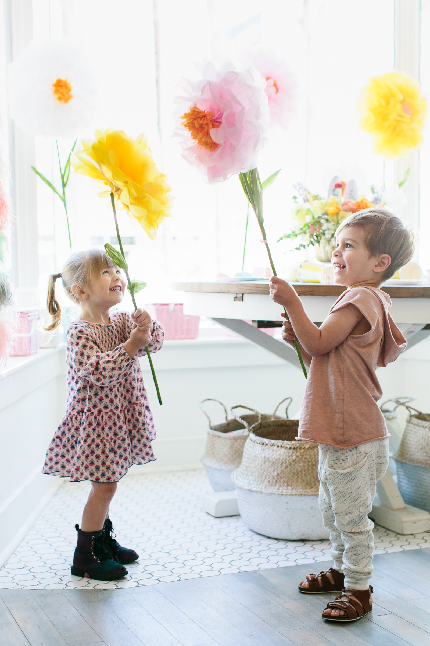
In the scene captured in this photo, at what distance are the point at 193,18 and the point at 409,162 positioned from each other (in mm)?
1283

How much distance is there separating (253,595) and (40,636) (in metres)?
0.53

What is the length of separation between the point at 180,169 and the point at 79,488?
1.55 m

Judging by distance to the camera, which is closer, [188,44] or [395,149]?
[395,149]

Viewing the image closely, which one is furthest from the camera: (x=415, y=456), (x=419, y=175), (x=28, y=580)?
(x=419, y=175)

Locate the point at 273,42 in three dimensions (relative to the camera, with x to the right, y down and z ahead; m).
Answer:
(0.30, -1.42, 3.06)

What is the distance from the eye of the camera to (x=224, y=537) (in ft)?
6.56

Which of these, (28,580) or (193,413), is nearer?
(28,580)

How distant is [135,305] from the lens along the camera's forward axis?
4.09 feet

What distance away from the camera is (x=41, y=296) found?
8.63ft

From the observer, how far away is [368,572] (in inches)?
56.6

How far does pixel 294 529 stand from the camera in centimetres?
194

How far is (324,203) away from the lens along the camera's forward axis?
2072mm

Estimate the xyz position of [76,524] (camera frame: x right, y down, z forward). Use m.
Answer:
(-0.44, 0.64, 1.92)

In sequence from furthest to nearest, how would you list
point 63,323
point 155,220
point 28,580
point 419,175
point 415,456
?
point 419,175 > point 63,323 > point 415,456 > point 28,580 > point 155,220

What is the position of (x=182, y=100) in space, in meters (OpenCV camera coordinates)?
(-0.06, -0.42, 1.14)

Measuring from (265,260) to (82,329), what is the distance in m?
1.61

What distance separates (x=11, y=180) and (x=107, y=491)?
55.6 inches

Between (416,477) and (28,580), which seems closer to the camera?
(28,580)

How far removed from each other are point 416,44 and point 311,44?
1.74 ft

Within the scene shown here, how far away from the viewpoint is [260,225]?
1134mm

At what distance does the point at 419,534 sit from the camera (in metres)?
2.01

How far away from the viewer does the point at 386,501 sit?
2090 mm
